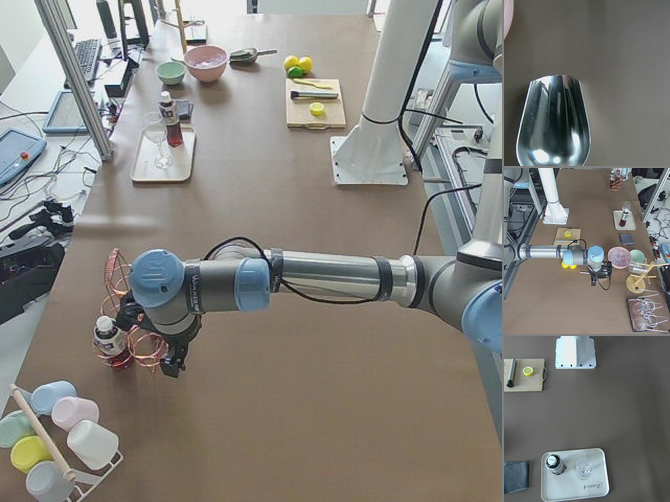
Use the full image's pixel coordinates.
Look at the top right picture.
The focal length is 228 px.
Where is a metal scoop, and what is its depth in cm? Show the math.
Location: (552, 131)
Edge pixels: (516, 141), (587, 156)
Size in pixels = √((587 - 516)² + (156 - 141)²) = 73 px
Actual size ≈ 9.8 cm
Distance = focal length × actual size / size in pixels = 228 × 9.8 / 73 = 30.6 cm
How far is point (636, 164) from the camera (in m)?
0.337
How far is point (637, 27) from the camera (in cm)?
33.8
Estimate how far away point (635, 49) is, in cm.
33.8
